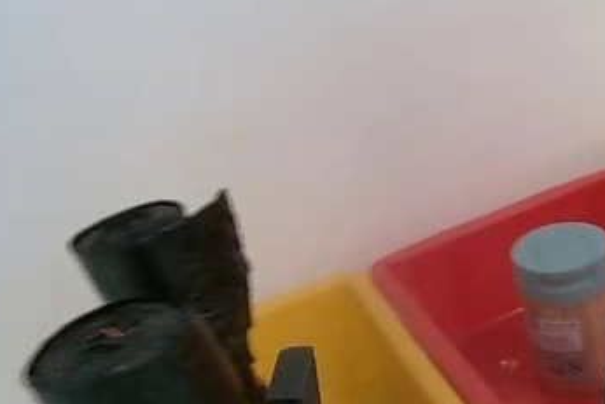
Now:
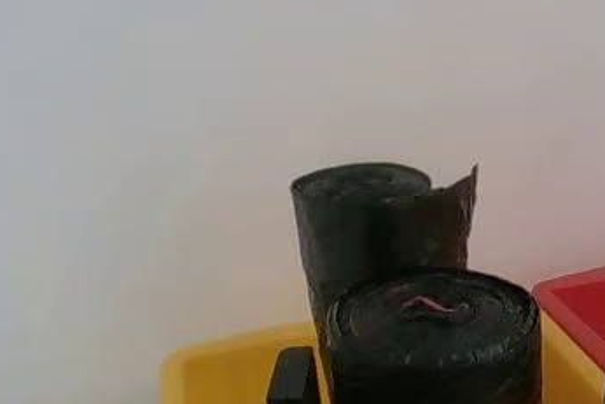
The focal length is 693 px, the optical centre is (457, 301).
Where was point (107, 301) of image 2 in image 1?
[7, 356]
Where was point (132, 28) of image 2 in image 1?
out of view
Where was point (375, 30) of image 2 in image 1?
[174, 69]
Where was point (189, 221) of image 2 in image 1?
[58, 272]
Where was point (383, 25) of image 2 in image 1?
[181, 63]
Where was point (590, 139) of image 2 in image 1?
[412, 117]
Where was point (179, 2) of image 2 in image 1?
out of view
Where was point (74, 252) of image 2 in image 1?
out of view
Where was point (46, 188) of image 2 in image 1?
out of view
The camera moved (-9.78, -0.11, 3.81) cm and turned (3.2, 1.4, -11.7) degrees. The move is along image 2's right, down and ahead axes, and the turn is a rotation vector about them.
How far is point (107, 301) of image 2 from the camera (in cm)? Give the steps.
Same point in image 1: (7, 356)
Lens distortion: too large to triangulate
Estimated depth ≈ 36.7 cm
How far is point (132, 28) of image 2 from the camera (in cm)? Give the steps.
Same point in image 1: out of view, so can't triangulate
Estimated depth ≈ 31.5 cm
